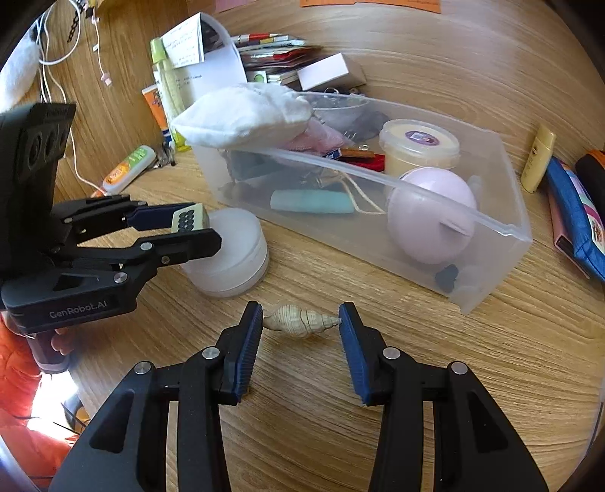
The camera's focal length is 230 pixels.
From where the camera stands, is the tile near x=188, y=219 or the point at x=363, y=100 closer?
The tile near x=188, y=219 is the nearer one.
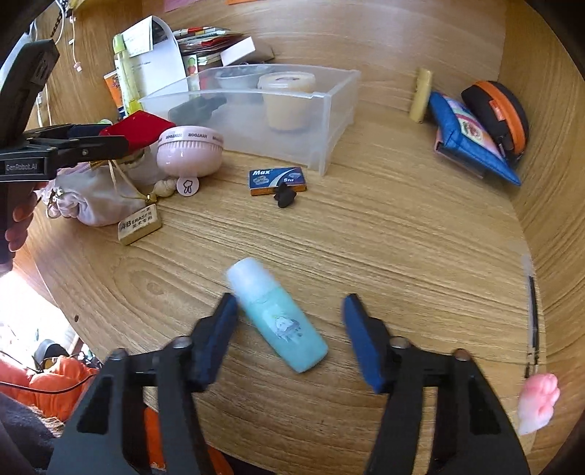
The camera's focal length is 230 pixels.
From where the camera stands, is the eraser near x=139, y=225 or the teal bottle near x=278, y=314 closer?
The teal bottle is the nearer one.
